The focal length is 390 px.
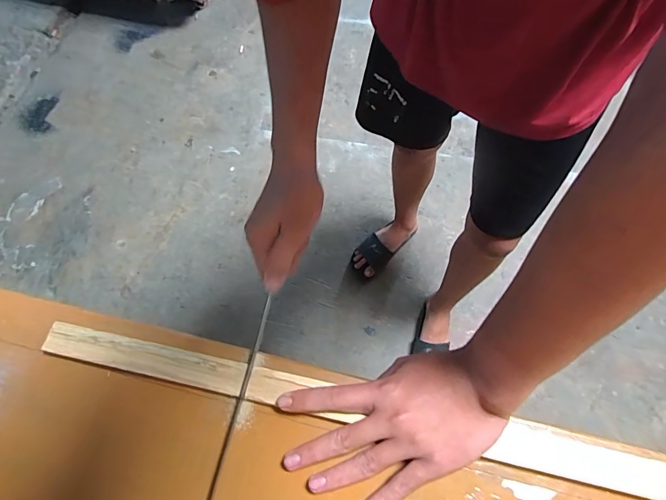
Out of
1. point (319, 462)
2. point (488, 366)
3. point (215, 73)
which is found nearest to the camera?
point (488, 366)

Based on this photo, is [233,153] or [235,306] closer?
[235,306]

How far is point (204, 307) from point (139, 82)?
1018mm

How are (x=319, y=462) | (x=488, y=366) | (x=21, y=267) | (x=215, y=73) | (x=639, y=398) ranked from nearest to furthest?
(x=488, y=366)
(x=319, y=462)
(x=639, y=398)
(x=21, y=267)
(x=215, y=73)

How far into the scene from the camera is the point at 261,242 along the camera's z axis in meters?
0.395

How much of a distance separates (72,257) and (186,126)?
2.019 feet

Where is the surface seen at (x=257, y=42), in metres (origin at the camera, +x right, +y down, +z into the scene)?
(-0.313, -0.863, 1.629)

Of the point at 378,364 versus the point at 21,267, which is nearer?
the point at 378,364

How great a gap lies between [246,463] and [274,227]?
215mm

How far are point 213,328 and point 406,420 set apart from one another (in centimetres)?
95.9

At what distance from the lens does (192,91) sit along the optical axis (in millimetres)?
1552

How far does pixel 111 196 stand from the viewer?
139.0 cm

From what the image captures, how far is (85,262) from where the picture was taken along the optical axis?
1.303 metres

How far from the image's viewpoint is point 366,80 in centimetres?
70.7

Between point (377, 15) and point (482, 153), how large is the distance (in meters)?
0.277

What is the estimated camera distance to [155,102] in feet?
5.052

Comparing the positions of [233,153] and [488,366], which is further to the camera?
[233,153]

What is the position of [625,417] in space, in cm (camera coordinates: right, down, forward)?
(81.5, 46.6, 110.0)

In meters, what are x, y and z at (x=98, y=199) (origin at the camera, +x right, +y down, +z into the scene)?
(-0.829, -0.178, 1.384)

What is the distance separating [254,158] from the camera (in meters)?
1.416

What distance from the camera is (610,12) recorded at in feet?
1.328

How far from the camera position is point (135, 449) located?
373mm

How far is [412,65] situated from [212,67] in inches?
50.25
